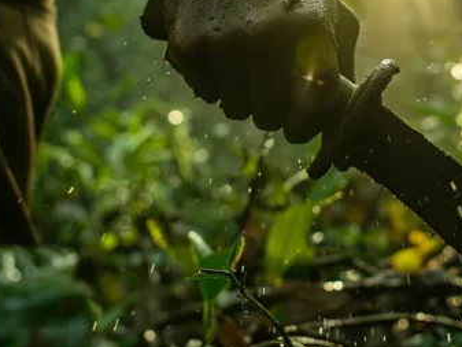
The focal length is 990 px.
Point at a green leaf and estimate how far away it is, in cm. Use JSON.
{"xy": [288, 240], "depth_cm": 75.4}
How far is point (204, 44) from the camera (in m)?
0.55
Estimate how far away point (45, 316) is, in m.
0.33
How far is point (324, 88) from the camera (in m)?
0.54
